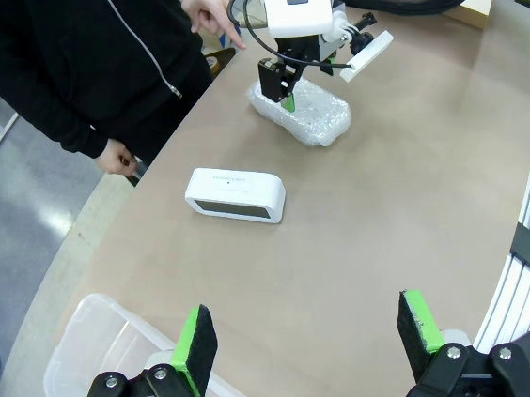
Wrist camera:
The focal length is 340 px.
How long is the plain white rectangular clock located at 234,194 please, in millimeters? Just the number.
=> 138
